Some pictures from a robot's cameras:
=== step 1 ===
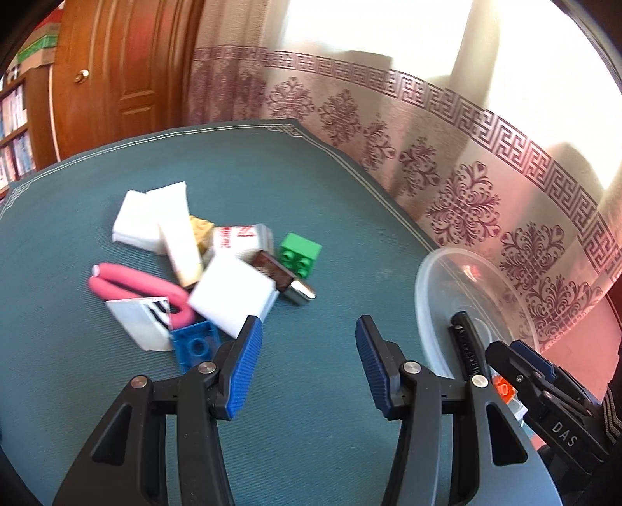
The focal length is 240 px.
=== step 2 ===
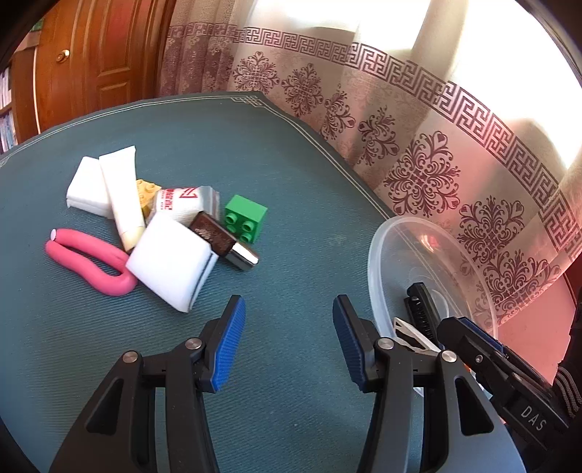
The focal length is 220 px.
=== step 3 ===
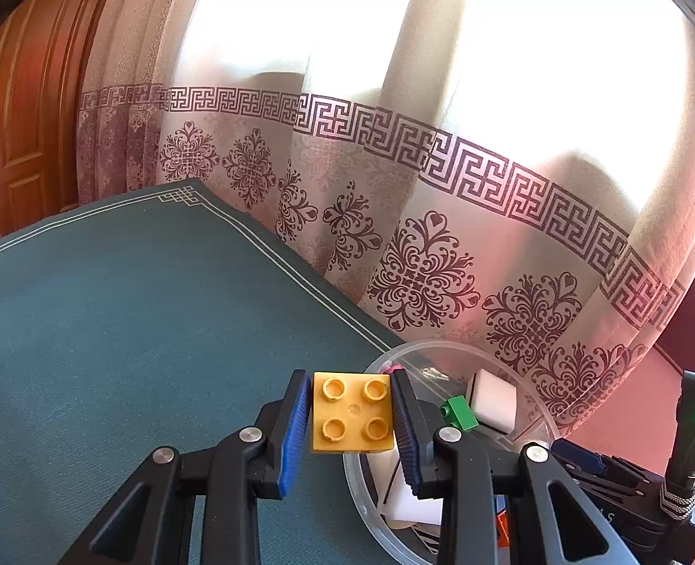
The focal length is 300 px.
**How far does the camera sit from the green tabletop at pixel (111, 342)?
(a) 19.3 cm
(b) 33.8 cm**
(a) 19.3 cm

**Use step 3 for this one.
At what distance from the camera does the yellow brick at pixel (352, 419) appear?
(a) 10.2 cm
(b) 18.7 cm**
(a) 10.2 cm

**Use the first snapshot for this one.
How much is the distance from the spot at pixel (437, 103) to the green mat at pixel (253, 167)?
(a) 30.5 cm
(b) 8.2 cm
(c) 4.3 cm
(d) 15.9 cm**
(a) 30.5 cm

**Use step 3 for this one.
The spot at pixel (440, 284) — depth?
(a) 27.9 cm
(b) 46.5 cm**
(a) 27.9 cm

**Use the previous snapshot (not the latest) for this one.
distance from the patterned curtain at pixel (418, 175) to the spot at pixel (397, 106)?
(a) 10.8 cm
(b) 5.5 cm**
(a) 10.8 cm

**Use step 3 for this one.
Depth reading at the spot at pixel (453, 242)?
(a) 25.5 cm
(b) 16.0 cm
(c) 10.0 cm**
(a) 25.5 cm

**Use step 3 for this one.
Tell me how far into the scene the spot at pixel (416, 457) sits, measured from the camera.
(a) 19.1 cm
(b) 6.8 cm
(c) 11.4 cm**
(b) 6.8 cm

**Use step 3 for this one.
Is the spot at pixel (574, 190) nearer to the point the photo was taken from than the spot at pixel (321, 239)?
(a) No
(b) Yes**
(b) Yes

